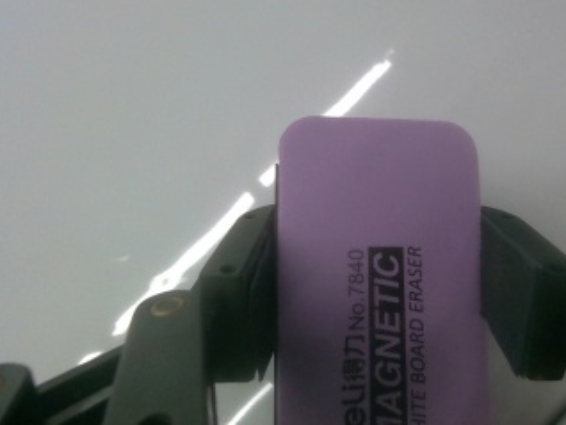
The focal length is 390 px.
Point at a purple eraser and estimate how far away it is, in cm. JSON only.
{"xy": [381, 358], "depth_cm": 8.2}
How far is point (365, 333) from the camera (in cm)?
8.2
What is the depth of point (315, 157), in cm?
8.8
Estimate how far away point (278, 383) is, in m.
0.080
